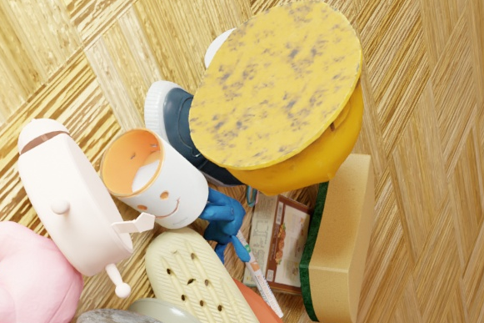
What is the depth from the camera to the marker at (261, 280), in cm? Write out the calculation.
Edges: (236, 233), (279, 318)
Real size across the view ≈ 13.7 cm
Apparent size = √((279 - 236)² + (318 - 233)²) = 95 px
Focal length ≈ 760 px
Depth = focal length × real size / apparent size = 760 × 13.7 / 95 = 109.6 cm
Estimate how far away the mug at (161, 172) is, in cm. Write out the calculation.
Edges: (108, 146), (204, 210)
Real size across the view ≈ 13.0 cm
Apparent size = √((204 - 108)² + (210 - 146)²) = 115 px
Depth = focal length × real size / apparent size = 760 × 13.0 / 115 = 85.9 cm
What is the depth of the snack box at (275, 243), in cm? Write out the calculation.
Edges: (284, 195), (272, 286)
Real size across the view ≈ 14.4 cm
Apparent size = √((284 - 272)² + (286 - 195)²) = 92 px
Depth = focal length × real size / apparent size = 760 × 14.4 / 92 = 119.0 cm
